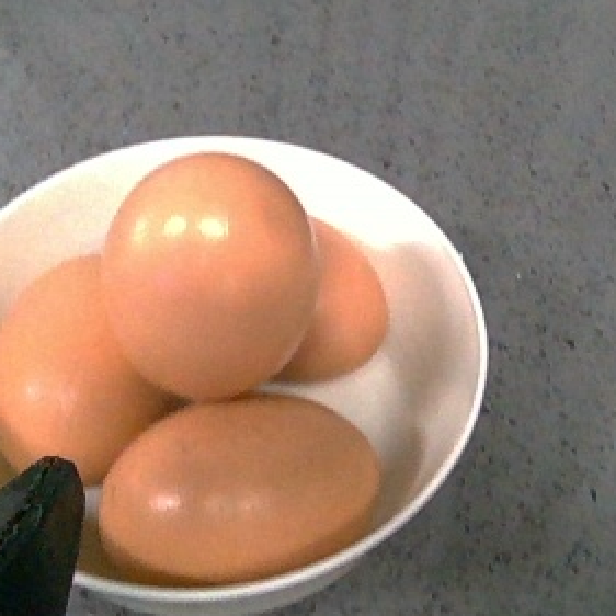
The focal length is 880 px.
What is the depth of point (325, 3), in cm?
35.3
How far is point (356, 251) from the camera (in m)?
0.212
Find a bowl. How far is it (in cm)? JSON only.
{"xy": [417, 395], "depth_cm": 20.6}
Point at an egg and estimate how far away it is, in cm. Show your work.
Position in the image: (242, 489)
Endpoints: (100, 511), (380, 468)
Size in the image = sqrt((380 - 100)^2 + (511 - 468)^2) = 283 px
True size ≈ 5.5 cm
Depth = focal length * true size / size in the image = 880 * 5.5 / 283 = 17.1 cm
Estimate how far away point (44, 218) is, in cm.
20.3
